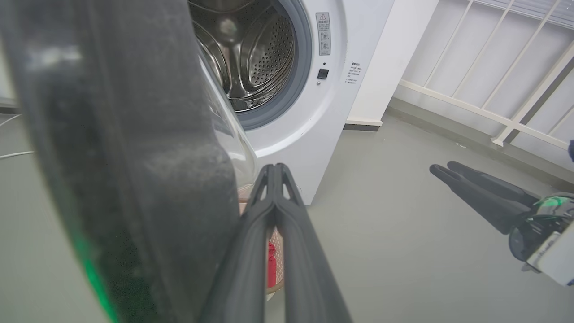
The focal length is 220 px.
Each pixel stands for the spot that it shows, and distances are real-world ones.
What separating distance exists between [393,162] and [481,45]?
107.1cm

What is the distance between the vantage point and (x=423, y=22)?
1055 mm

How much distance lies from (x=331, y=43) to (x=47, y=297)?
812mm

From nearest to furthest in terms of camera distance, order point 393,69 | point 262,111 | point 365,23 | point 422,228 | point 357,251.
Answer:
point 365,23 < point 262,111 < point 357,251 < point 422,228 < point 393,69

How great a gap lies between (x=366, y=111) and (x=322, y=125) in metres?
0.86

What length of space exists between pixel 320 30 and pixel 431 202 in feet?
2.96

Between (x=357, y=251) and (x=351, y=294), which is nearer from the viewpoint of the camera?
(x=351, y=294)

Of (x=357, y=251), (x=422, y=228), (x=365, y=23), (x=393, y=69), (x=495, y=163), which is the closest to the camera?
(x=365, y=23)

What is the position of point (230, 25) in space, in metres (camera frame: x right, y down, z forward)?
(-0.183, -0.433, 0.731)

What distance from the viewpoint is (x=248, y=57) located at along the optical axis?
0.81 metres

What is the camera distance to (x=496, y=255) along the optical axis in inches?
31.07

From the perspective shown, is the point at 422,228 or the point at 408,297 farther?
the point at 422,228

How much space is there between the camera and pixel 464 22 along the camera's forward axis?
4.558ft

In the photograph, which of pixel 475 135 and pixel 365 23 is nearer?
pixel 365 23

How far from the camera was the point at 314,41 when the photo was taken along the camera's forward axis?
45.0cm

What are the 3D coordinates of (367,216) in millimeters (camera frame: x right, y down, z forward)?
(313, 236, 832)

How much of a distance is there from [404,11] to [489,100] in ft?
3.41

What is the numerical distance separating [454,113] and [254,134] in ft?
5.88

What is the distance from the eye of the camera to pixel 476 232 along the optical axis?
2.847 feet

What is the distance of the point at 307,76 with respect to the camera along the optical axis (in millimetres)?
496

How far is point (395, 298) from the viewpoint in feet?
1.99

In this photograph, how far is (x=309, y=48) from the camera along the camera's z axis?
455mm

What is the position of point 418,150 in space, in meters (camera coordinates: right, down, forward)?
(0.813, -0.029, 1.336)
